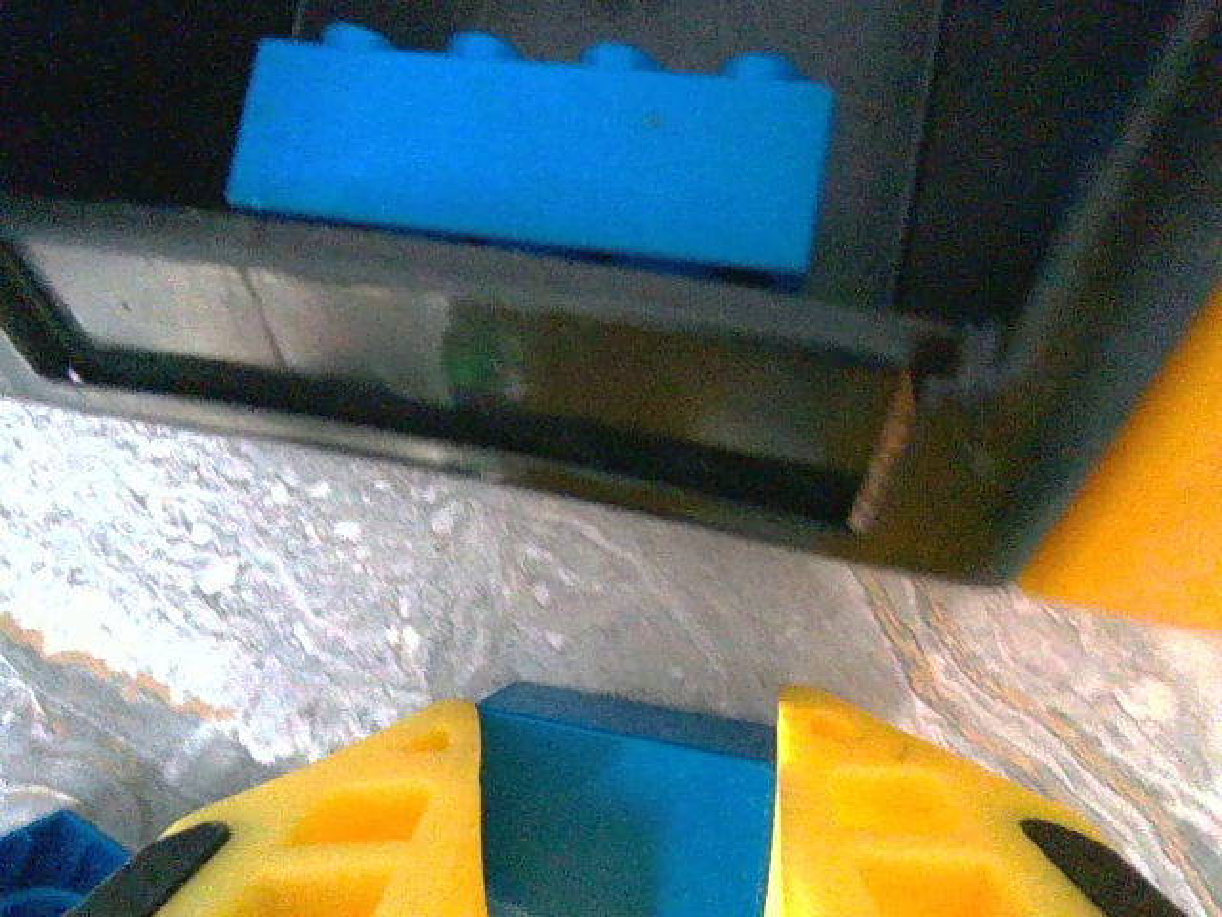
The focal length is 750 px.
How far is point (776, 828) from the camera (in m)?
0.084
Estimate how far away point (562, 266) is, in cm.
6.5
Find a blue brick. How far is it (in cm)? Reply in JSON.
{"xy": [608, 153], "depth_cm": 7.6}
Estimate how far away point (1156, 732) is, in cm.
9.5
